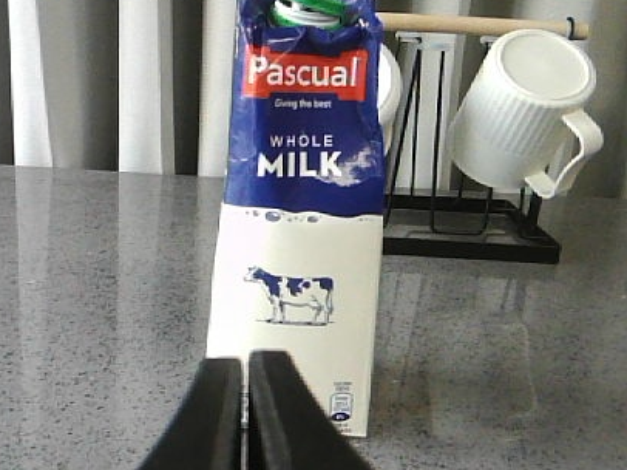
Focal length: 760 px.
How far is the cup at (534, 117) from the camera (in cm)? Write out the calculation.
Actual size: about 11.4 cm
Endpoints: (500, 188), (571, 44)
Size in the image = sqrt((571 - 500)^2 + (188 - 44)^2) = 161 px
Depth = focal length * actual size / size in the image = 760 * 11.4 / 161 = 53.8 cm
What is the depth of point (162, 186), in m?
0.731
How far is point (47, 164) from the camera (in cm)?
77.0
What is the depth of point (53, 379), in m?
0.379
